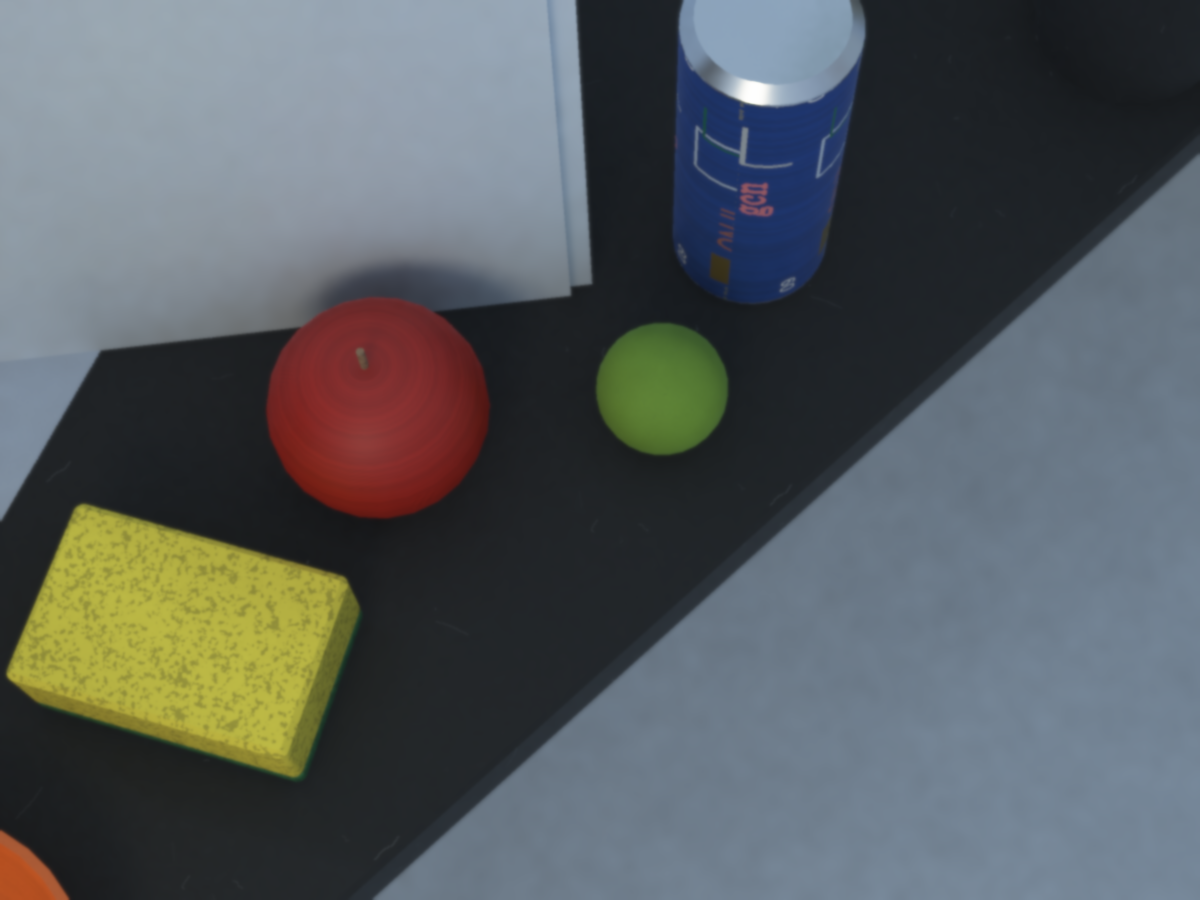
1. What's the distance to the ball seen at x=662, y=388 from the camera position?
about 23.5 inches
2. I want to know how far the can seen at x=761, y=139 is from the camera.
about 21.6 inches
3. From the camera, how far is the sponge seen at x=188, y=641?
about 22.7 inches
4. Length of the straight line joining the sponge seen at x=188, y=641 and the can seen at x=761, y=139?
about 9.0 inches
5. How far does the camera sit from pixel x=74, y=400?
about 25.4 inches
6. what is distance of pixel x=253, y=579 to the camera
about 22.9 inches
